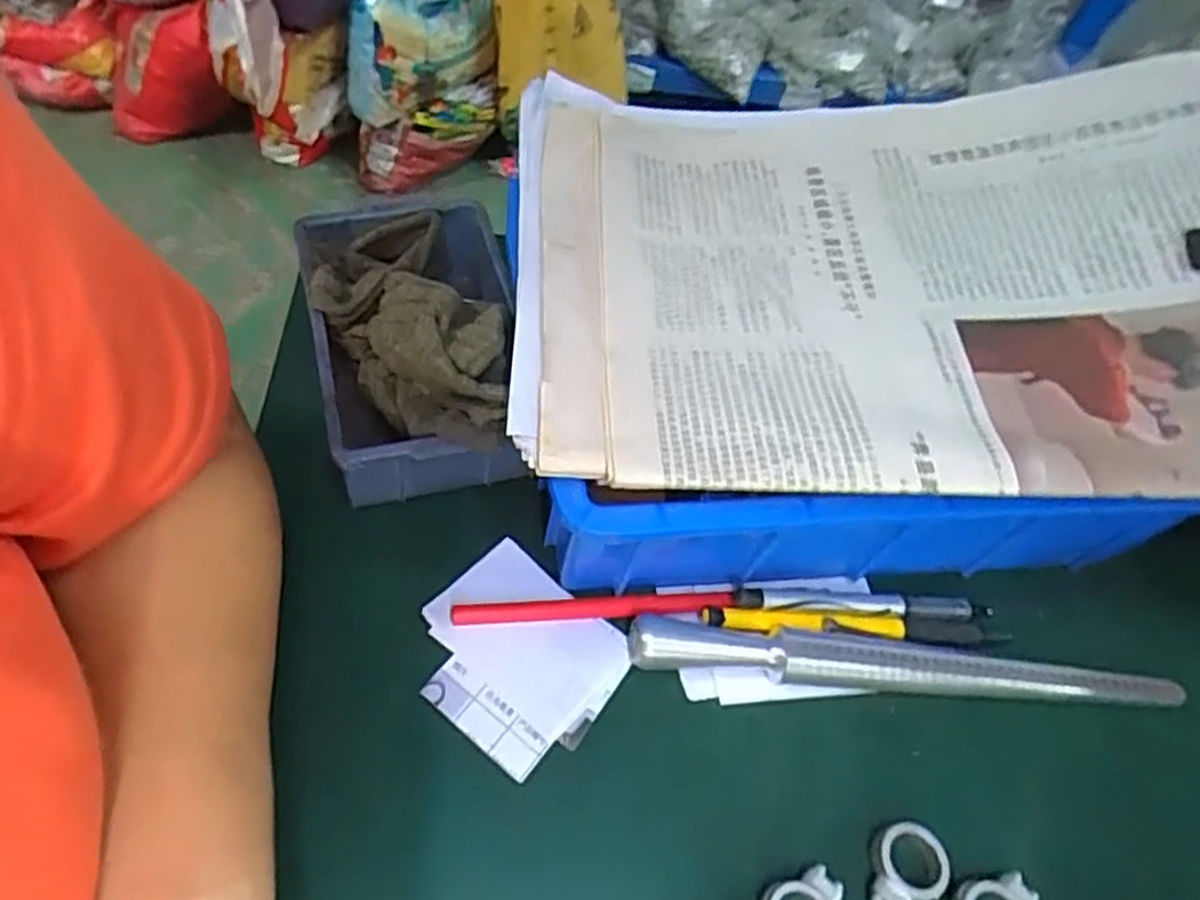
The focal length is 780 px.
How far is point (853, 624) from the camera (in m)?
0.335
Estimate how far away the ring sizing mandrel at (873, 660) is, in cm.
33.0
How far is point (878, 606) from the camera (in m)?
0.340
